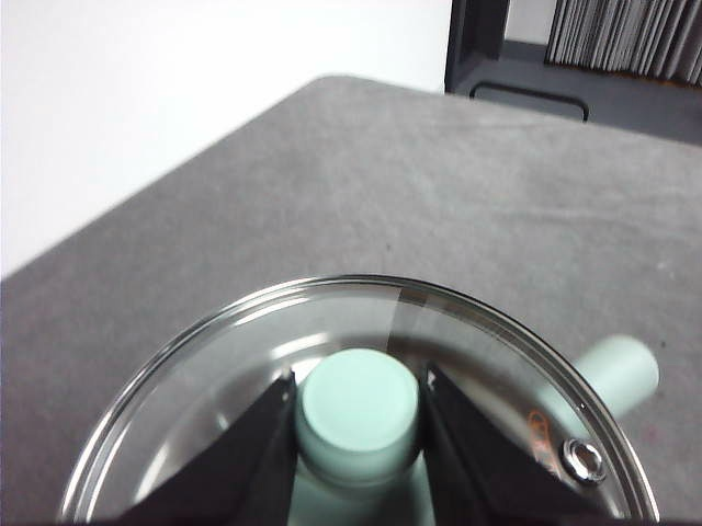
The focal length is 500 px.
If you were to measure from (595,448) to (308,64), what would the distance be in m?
0.75

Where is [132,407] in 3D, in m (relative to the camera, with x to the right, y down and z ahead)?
(-0.074, 0.047, 0.163)

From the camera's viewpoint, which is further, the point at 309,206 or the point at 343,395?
the point at 309,206

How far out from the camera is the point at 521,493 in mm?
71

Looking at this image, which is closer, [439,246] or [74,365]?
[74,365]

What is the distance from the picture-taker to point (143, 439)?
0.525 feet

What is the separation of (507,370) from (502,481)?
10.5 centimetres

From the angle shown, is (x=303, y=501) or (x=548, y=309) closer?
(x=303, y=501)

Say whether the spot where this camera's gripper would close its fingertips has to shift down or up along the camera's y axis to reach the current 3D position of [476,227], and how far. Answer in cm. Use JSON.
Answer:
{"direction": "up", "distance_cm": 6.7}

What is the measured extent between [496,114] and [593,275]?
1.124ft

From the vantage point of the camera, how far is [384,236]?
50.6cm

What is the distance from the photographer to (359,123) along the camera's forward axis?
696 millimetres

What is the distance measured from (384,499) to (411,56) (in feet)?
3.81

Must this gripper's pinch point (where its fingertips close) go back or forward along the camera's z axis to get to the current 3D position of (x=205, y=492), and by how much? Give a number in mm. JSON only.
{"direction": "back", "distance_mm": 50}

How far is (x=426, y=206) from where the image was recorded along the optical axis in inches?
21.47

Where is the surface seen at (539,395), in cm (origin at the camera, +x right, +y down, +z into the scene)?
(6.0, 4.4, 16.7)

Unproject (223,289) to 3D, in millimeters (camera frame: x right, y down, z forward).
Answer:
(-122, 24, 445)

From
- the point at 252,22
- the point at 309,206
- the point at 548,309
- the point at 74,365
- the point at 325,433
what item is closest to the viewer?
the point at 325,433

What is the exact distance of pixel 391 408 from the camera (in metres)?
0.11

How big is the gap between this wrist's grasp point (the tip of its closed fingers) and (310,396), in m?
0.02

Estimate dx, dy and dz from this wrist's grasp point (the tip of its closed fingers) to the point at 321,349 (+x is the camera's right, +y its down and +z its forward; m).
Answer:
(-0.015, 0.003, 0.065)

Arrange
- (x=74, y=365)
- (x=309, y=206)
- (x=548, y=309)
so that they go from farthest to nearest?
(x=309, y=206), (x=548, y=309), (x=74, y=365)

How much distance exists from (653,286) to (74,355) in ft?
1.61

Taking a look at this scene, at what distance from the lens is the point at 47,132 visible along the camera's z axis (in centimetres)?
45.0

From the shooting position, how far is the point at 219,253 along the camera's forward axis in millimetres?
482

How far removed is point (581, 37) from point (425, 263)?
9.861 ft

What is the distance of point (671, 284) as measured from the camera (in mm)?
453
